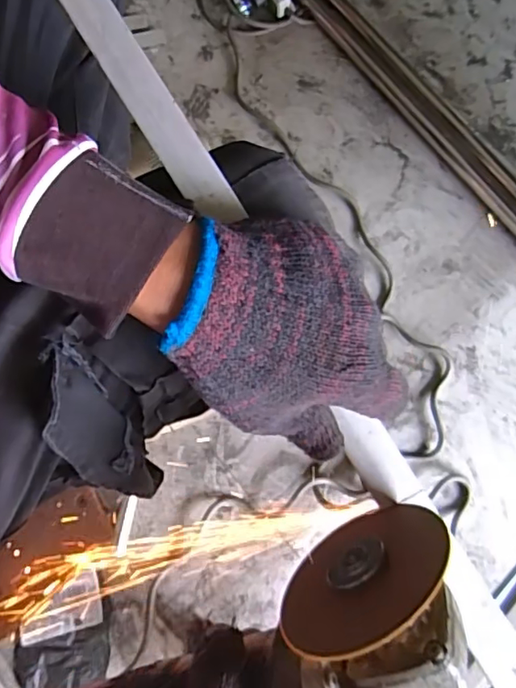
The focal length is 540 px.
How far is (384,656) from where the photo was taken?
0.887 feet

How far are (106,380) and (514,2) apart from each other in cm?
88.1

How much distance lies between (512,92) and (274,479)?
26.19 inches

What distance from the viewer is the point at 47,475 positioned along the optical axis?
0.325 m

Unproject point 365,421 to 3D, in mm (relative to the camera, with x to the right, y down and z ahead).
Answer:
(57, 38, 307)

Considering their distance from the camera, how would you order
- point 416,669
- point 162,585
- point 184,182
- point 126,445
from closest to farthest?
1. point 416,669
2. point 184,182
3. point 126,445
4. point 162,585

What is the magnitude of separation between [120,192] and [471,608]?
0.280 m

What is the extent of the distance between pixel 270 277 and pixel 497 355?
0.614 metres

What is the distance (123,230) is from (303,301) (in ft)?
0.286

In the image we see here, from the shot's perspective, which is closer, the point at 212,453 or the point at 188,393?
the point at 188,393

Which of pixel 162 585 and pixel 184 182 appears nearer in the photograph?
pixel 184 182

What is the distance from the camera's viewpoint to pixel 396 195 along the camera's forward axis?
0.766 m

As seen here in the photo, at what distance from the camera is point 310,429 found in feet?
0.957

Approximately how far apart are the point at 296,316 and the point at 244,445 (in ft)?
1.680

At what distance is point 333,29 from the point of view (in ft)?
2.496

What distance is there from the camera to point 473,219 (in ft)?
2.532

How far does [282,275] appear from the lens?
25.1cm

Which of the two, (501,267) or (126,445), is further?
(501,267)

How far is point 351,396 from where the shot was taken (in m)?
0.262

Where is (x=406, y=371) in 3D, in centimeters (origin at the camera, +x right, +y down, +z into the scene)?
(20.1, 3.0, 76.5)

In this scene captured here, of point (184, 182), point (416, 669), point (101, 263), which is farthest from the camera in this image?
point (184, 182)

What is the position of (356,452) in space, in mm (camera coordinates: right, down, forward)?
(53, 55, 312)

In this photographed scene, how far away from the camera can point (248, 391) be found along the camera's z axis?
25.2 centimetres
